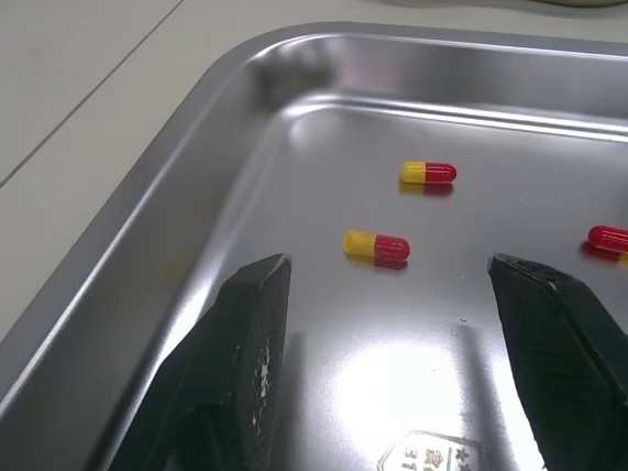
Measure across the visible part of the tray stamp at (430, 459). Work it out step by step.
Actual size: about 2.3 cm
Opposite edges: (379, 459), (478, 459)
Apparent size = 478 - 379 = 99 px
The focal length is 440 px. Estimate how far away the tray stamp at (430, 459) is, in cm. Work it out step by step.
Depth = focal length * actual size / apparent size = 440 * 2.3 / 99 = 10.2 cm
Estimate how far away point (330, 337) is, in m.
0.118
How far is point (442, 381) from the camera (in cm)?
11.0
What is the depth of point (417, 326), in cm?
11.9
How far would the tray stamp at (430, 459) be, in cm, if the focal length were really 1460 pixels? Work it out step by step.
Depth = focal length * actual size / apparent size = 1460 * 2.3 / 99 = 33.9 cm
